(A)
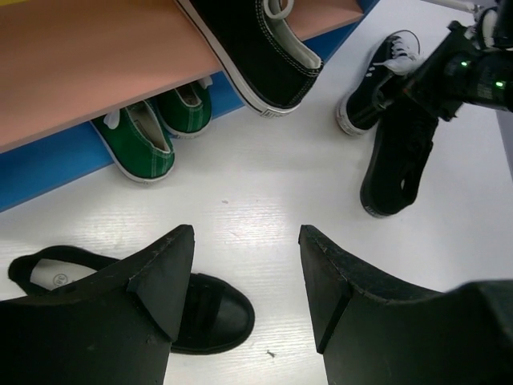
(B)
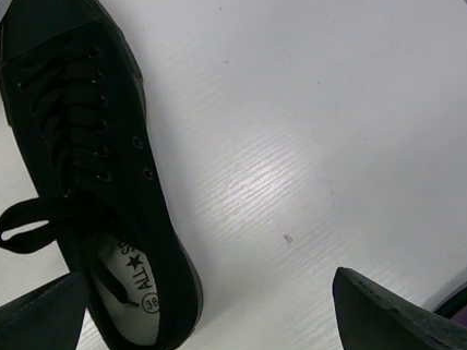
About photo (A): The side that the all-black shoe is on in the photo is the right.
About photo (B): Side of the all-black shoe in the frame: left.
